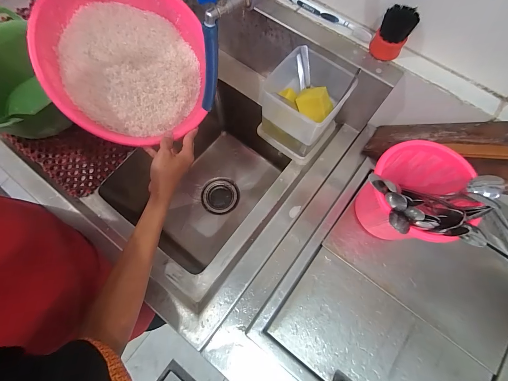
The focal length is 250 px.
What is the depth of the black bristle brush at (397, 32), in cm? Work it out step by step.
Edge pixels: (408, 6), (376, 59)
True span parallel to the image plane ≈ 10.7 cm
Span in the image = sqrt((408 - 376)^2 + (59 - 6)^2) = 62 px
Depth = focal length * true span / span in the image = 250 * 10.7 / 62 = 43.1 cm
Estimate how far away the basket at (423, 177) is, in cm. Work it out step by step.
Edge pixels: (359, 189), (464, 189)
True span parallel to the image plane ≈ 18.4 cm
Span in the image = 464 - 359 = 105 px
Depth = focal length * true span / span in the image = 250 * 18.4 / 105 = 43.8 cm
